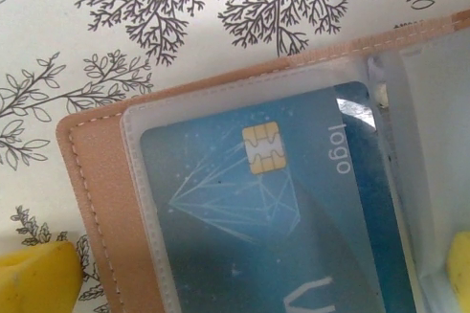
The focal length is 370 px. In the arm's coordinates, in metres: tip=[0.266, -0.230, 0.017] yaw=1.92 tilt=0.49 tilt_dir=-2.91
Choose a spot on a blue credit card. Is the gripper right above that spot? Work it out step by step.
Blue credit card: pixel (261, 234)
Spot straight below the gripper: (262, 255)
Gap right in the image: about 0.000 m
Gap up in the image: about 0.008 m
Image right, in the arm's axes = (cos(yaw), sin(yaw)) = (cos(1.92), sin(1.92)) = (-0.342, 0.940)
Image up, in the arm's axes = (-sin(yaw), cos(yaw)) = (-0.940, -0.342)
Move = gap right * image right + gap up * image up = 0.000 * (-0.342, 0.940) + 0.008 * (-0.940, -0.342) = (-0.008, -0.003) m
New position = tip + move = (0.266, -0.230) + (-0.008, -0.003) = (0.258, -0.233) m
Distance to move = sqrt((-0.008)^2 + (-0.003)^2) = 0.009 m
Lined up (within 0.02 m)? 0.009 < 0.02, so yes
